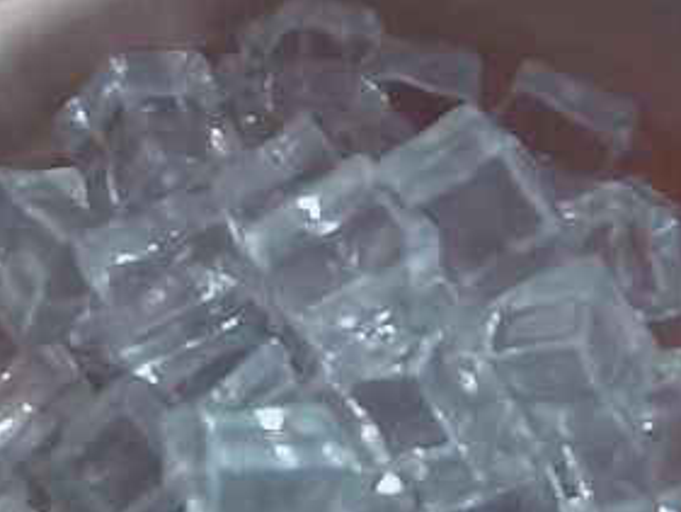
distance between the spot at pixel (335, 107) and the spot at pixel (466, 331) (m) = 0.042
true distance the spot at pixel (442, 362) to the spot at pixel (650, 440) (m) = 0.037
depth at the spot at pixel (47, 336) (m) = 0.187
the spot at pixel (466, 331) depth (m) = 0.170
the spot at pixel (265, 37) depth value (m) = 0.178
